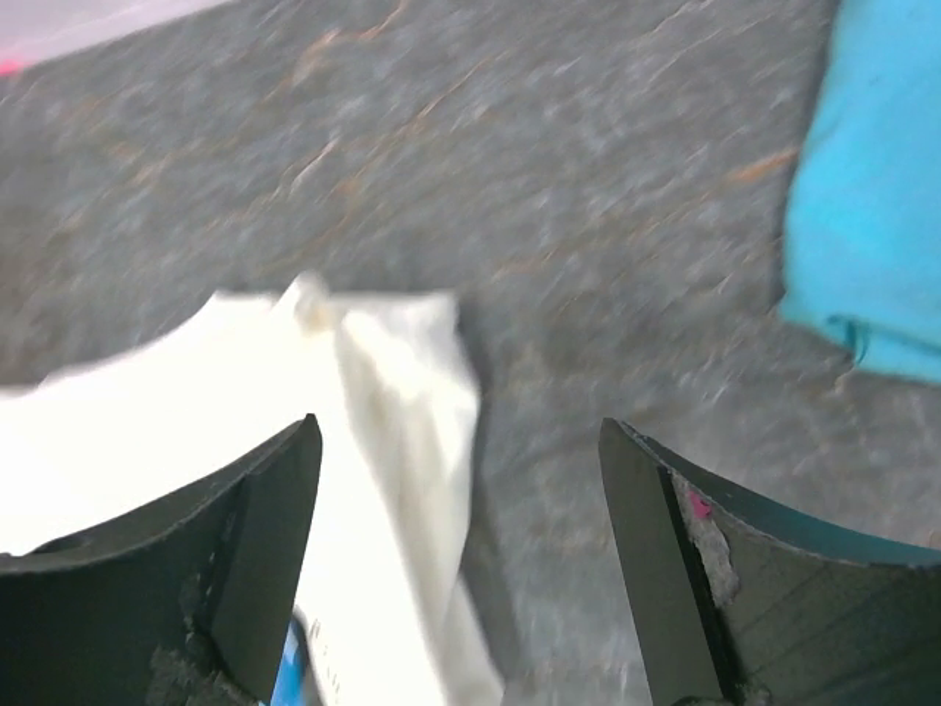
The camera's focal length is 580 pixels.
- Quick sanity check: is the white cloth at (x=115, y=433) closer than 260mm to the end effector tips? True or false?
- true
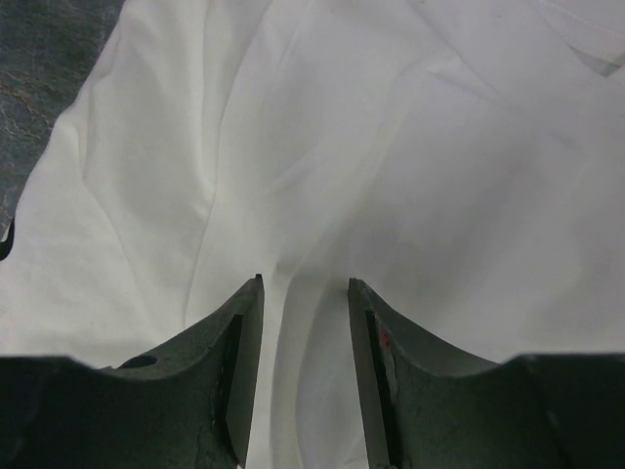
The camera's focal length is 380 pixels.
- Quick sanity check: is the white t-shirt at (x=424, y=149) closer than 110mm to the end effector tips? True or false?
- true
